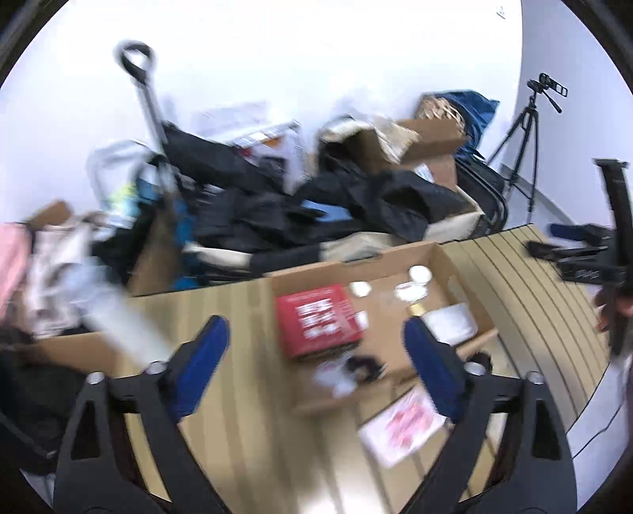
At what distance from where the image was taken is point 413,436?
0.229m

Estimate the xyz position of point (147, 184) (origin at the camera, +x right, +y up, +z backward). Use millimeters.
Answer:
(-471, 192, -554)

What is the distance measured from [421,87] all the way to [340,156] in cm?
47.1

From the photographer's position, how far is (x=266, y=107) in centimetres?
69.0

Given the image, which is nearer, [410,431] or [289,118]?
[410,431]

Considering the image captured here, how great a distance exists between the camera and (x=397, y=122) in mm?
790

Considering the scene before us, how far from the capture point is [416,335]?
9.2 cm

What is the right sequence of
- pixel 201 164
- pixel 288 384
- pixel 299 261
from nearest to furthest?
pixel 288 384
pixel 299 261
pixel 201 164

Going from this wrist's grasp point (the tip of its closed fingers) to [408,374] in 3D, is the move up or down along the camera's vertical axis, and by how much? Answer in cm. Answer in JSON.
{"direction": "down", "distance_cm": 12.1}

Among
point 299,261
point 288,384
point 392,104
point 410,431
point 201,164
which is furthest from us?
point 392,104

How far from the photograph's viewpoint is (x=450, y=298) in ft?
1.276

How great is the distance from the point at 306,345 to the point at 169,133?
57.6cm

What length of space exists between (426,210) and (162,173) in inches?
29.06

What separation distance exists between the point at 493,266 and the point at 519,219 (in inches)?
41.82

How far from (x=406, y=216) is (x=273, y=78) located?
0.596 m

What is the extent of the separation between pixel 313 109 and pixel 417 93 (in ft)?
1.372

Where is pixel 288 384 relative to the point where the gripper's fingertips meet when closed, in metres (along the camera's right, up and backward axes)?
(-0.038, -0.155, -0.184)

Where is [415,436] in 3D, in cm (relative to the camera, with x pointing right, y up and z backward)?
(13.2, -23.9, -22.9)

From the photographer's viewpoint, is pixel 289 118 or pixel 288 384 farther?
pixel 289 118

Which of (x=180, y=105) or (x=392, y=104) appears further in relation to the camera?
(x=392, y=104)

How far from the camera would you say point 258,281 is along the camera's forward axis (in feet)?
1.484

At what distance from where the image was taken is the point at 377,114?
0.709m

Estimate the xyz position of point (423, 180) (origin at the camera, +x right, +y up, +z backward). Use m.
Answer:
(0.220, 0.146, -0.444)

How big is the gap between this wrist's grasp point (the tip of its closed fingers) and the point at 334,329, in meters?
0.222

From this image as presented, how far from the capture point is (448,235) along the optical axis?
534 millimetres

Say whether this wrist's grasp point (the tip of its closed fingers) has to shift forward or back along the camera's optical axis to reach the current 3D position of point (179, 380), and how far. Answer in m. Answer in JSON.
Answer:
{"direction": "back", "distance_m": 0.065}

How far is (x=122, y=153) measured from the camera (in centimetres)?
60.8
